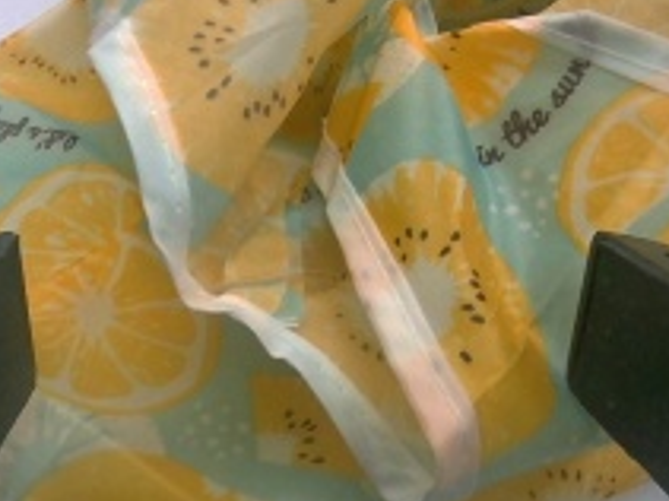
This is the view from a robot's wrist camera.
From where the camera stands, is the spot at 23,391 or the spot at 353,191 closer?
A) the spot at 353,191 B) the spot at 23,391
B)

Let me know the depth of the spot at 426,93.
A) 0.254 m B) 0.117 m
B)

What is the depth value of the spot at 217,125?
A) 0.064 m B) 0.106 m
B)

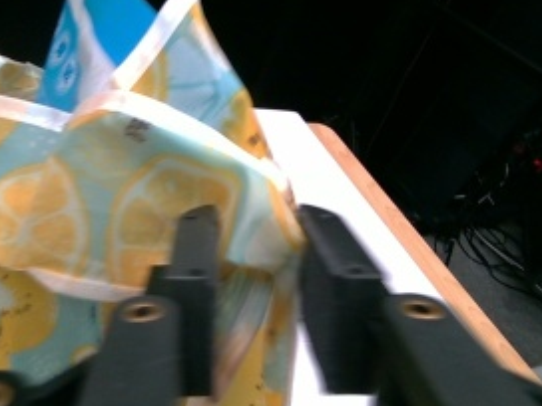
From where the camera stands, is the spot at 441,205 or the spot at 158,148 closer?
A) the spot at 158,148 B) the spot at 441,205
A)

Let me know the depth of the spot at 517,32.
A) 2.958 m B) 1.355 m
B)

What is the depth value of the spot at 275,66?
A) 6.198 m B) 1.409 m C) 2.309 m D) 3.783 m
B)

